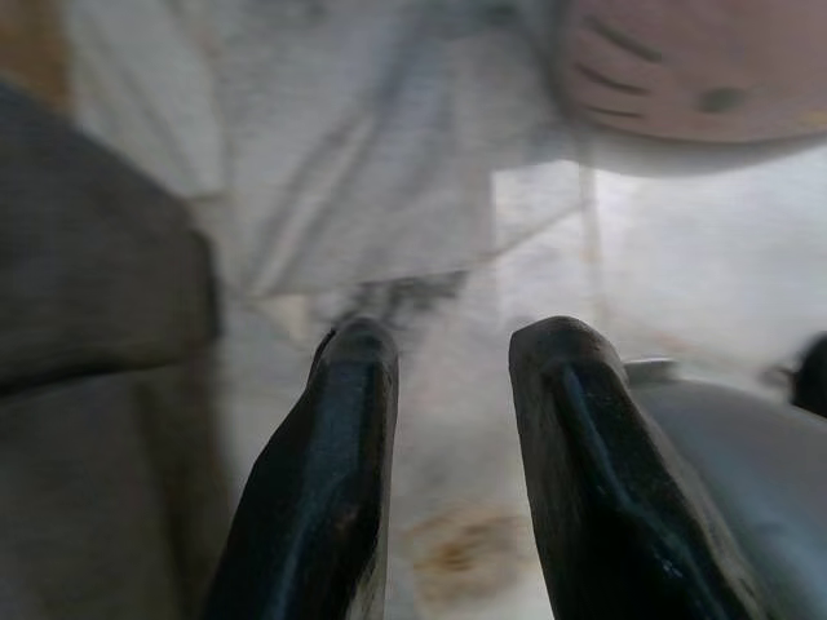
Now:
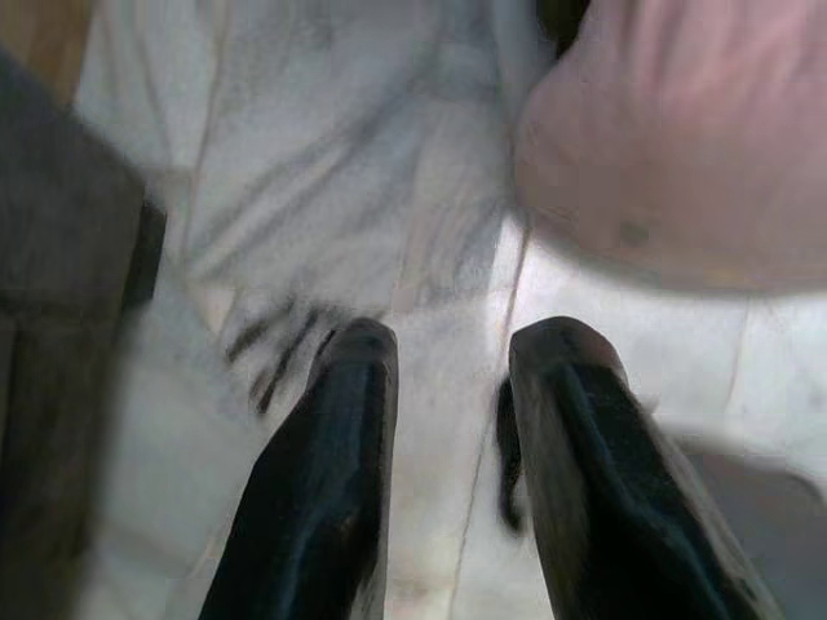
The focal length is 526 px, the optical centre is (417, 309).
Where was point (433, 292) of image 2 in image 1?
[508, 233]
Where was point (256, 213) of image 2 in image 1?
[303, 212]
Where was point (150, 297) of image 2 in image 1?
[224, 328]
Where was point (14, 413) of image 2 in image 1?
[155, 473]
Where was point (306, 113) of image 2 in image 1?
[321, 94]
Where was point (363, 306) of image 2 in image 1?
[443, 268]
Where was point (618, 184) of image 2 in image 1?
[702, 47]
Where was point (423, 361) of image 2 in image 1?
[519, 306]
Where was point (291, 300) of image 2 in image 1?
[367, 285]
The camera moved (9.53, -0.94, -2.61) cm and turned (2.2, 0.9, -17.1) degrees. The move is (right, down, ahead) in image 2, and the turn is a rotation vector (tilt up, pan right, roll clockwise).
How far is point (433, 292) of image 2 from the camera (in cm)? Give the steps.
In image 1: (508, 233)
Lens distortion: small
Without the rotation = (508, 233) rotated by (-2.2, -0.9, 17.1) degrees = (515, 282)
Parallax in x = 515 - 433 = 82 px
Pixels from centre = 515 - 417 = 98 px
Depth = (focal length × move right - pixels from centre × move ahead) / parallax = (526 × 9.53 - 98 × (-2.61)) / 82 = (5012.78 - (-255.78)) / 82 = 5268.56 / 82 = 64.3 cm
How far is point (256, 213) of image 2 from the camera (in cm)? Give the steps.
In image 1: (303, 212)
Lens distortion: small
Without the rotation = (303, 212) rotated by (-2.2, -0.9, 17.1) degrees = (326, 202)
Parallax in x = 326 - 256 = 70 px
Pixels from centre = 326 - 417 = -91 px
Depth = (focal length × move right - pixels from centre × move ahead) / parallax = (526 × 9.53 - (-91) × (-2.61)) / 70 = (5012.78 - 237.51) / 70 = 4775.27 / 70 = 68.2 cm
